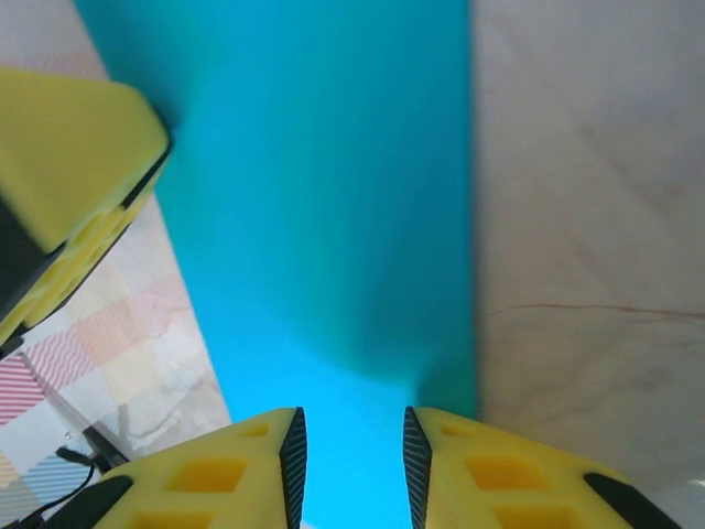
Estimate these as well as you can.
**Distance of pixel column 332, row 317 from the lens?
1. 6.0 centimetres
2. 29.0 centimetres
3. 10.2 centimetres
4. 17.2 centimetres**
3. 10.2 centimetres

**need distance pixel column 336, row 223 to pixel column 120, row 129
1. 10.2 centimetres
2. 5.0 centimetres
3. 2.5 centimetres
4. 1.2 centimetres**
2. 5.0 centimetres

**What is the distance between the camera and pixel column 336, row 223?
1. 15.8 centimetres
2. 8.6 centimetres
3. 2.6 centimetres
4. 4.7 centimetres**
2. 8.6 centimetres

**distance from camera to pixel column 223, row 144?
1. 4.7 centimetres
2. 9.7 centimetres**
2. 9.7 centimetres

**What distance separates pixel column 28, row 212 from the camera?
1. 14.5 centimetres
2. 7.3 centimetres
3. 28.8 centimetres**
2. 7.3 centimetres

